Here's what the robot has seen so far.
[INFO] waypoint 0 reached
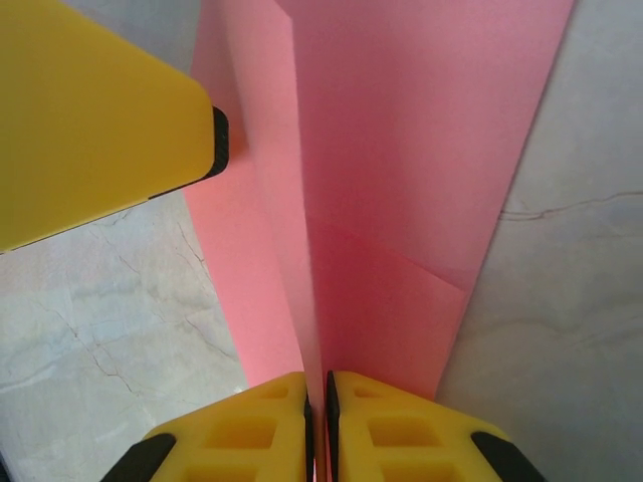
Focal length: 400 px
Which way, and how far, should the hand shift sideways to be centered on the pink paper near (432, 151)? right: 2.0 cm
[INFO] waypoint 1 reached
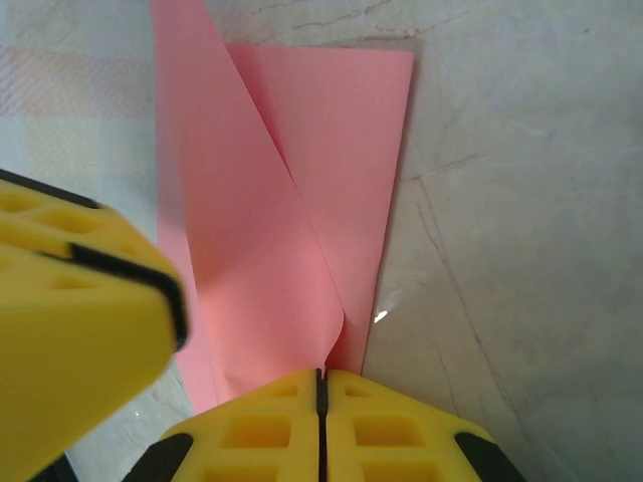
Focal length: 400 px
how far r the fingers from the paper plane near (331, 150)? 5.5 cm
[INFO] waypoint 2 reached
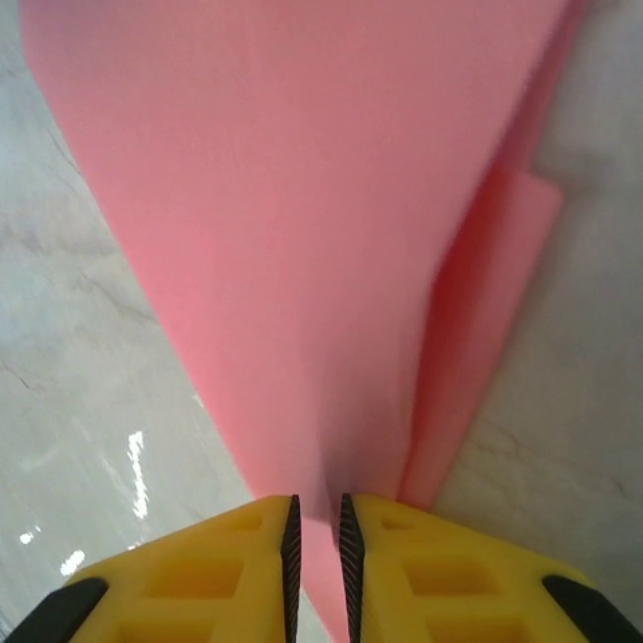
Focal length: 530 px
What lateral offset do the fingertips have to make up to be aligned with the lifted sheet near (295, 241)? left: 0.4 cm
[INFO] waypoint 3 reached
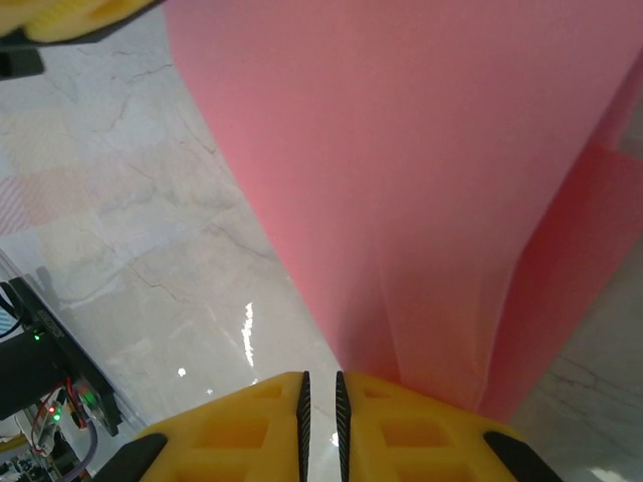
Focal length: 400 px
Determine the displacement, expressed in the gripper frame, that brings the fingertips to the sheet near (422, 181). right: 1.7 cm, up: 5.2 cm, back: 0.3 cm
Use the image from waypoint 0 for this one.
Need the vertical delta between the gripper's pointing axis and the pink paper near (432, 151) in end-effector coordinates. up: 5.5 cm
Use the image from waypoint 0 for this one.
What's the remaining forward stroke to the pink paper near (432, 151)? 0.6 cm
